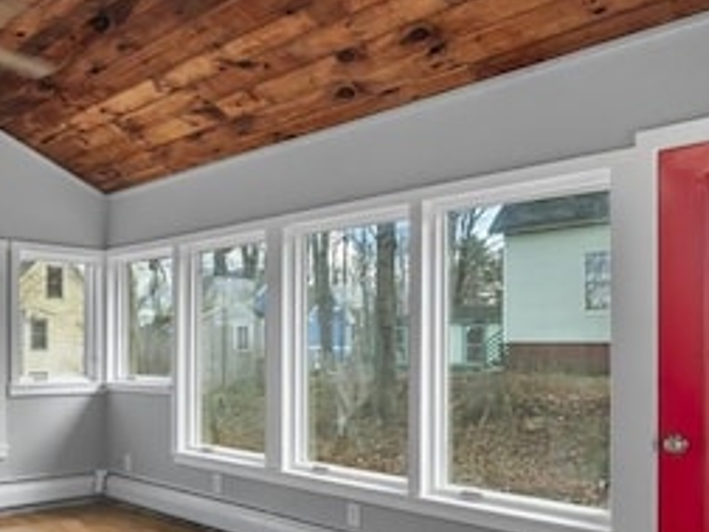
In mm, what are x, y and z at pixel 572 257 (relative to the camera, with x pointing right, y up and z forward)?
(927, 15, 3867)

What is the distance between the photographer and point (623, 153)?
3612mm

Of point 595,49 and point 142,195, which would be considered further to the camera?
point 142,195

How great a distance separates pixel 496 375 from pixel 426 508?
2.48 ft

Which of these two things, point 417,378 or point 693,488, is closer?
point 693,488

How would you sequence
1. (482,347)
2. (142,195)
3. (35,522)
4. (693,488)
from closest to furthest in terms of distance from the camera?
(693,488) → (482,347) → (35,522) → (142,195)

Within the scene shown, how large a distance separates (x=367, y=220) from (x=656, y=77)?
1.57 m

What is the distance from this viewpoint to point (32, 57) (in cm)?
431

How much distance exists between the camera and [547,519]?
3.67 m

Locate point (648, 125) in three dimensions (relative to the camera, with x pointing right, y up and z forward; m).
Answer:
(1.12, 0.54, 3.58)

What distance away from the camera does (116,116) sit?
4985 millimetres

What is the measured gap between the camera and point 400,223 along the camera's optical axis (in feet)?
14.6

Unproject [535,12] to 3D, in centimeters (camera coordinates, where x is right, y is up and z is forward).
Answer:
(67, 100, 350)

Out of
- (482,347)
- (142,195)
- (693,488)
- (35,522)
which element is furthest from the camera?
(142,195)

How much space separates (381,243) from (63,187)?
110 inches

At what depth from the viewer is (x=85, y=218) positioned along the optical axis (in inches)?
238

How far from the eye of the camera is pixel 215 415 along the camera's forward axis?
5433 mm

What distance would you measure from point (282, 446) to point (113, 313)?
217 centimetres

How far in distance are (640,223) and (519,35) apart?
0.94 meters

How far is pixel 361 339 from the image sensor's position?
15.2 feet

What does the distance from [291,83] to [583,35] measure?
141 centimetres

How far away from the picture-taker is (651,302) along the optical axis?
3.49m
